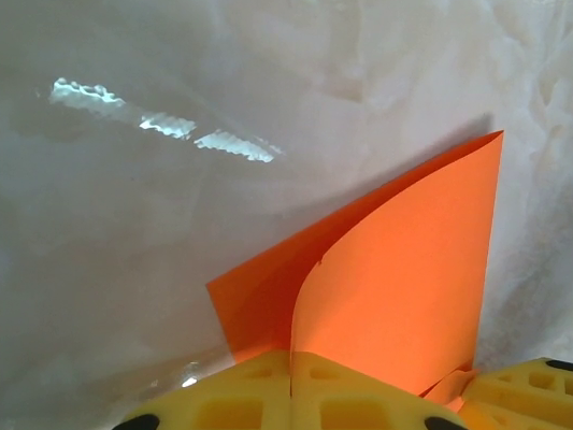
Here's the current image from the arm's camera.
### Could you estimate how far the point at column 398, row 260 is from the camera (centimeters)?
11.6 cm.

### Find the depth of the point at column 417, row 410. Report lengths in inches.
It's about 2.6 in away.

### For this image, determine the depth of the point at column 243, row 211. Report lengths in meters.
About 0.083 m from the camera.

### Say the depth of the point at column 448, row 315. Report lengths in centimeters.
Around 14.5 cm.

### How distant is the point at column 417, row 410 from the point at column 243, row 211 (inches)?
I get 1.8 in.

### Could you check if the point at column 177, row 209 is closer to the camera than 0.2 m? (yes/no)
yes

